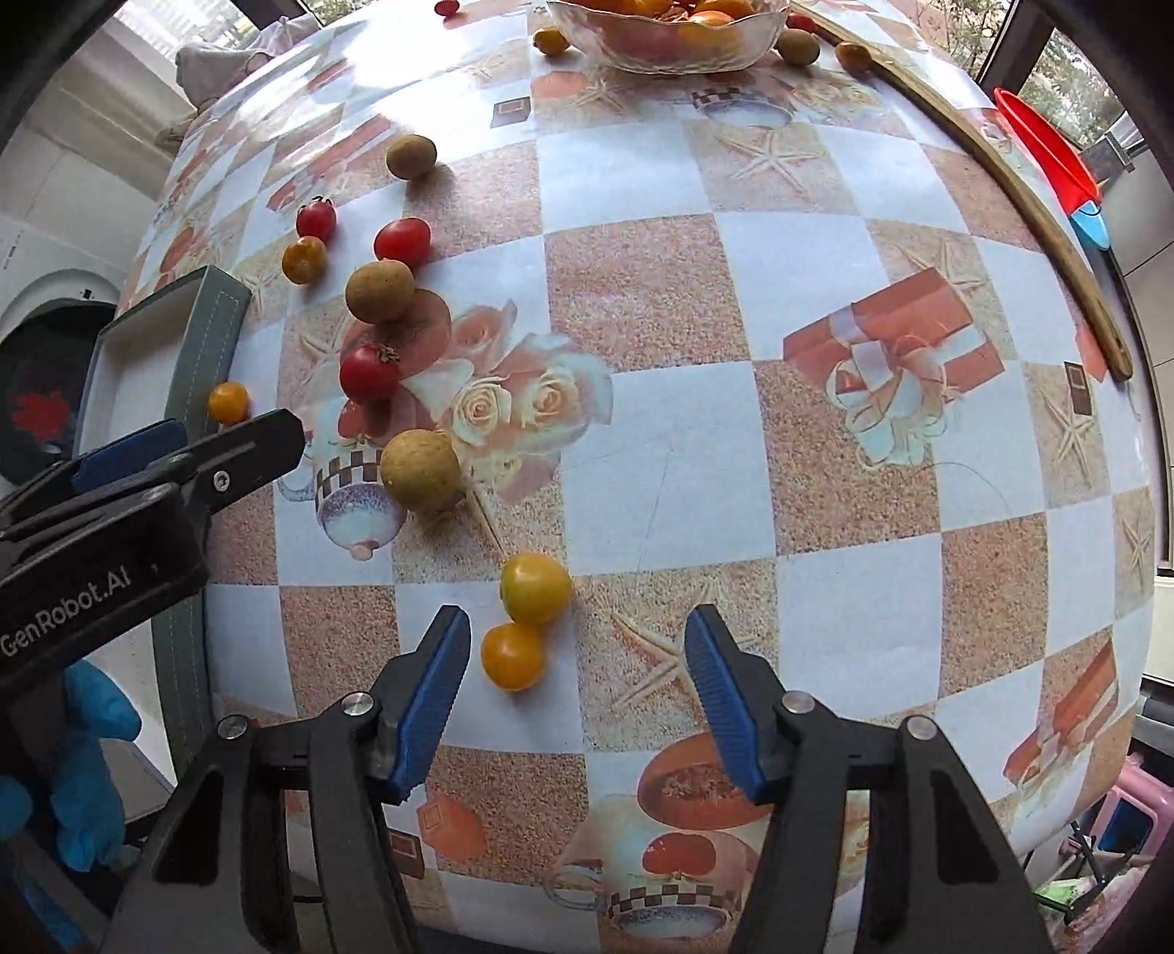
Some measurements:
Query: If the photo were rotated 180 degrees, which side would the red tomato seen at [405, 240] end up on, right or left?
Result: Right
Query: Would turning the camera right reduce the error in centring the red tomato seen at [405, 240]?
Result: No
